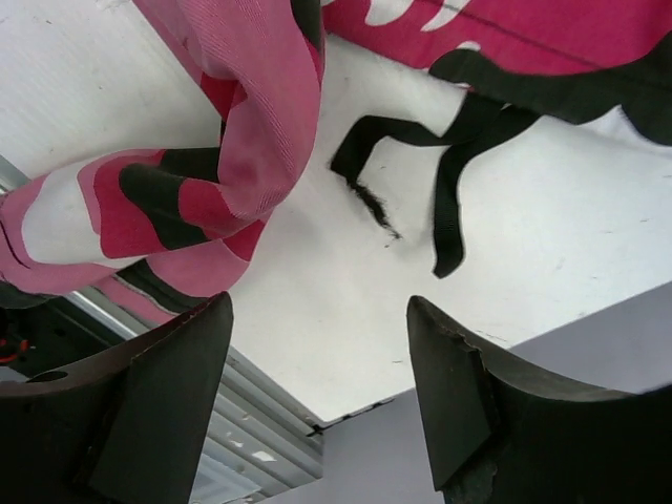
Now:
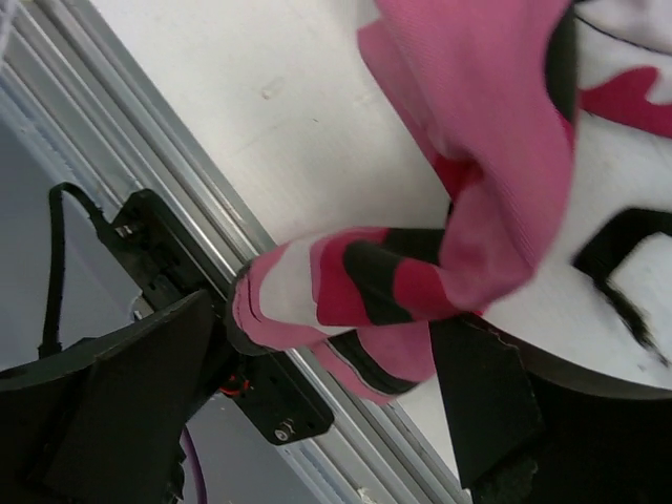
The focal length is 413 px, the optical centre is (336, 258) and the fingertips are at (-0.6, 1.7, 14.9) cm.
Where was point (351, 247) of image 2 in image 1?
[127, 172]
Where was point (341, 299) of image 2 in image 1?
[128, 228]
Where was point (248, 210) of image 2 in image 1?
out of view
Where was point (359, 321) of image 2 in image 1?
[151, 248]
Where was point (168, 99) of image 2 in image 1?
out of view
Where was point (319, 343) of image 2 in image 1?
[107, 279]
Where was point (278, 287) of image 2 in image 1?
[47, 224]
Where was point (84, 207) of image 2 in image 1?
out of view
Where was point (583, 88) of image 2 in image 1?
[323, 6]
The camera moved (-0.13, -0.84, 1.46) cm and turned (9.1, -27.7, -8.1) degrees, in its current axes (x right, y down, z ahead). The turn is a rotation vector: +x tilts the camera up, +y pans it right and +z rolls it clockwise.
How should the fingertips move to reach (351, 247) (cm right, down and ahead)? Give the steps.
Same point in image 1: (127, 172)
Lens distortion: too large to triangulate
Depth ≈ 14.5 cm
Right of the camera = (x - centre x) · depth / focal length = (351 - 336) · 14.5 / 413 = 0.5 cm
Down from the camera = (y - centre y) · depth / focal length = (247 - 258) · 14.5 / 413 = -0.4 cm
From the fingertips = (right, down, depth) - fingertips = (0.5, -0.4, 14.5) - (-0.6, 1.7, 14.9) = (1.1, -2.1, -0.4) cm
If I closed now, would that point be between the fingertips? maybe
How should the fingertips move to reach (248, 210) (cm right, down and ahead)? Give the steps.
Same point in image 1: out of view, so can't triangulate
Depth ≈ 22.8 cm
Right of the camera = (x - centre x) · depth / focal length = (248 - 336) · 22.8 / 413 = -4.9 cm
Down from the camera = (y - centre y) · depth / focal length = (210 - 258) · 22.8 / 413 = -2.6 cm
From the fingertips = (right, down, depth) - fingertips = (-4.9, -2.6, 22.8) - (-0.6, 1.7, 14.9) = (-4.3, -4.3, 7.9) cm
If I closed now, would that point be between the fingertips? no
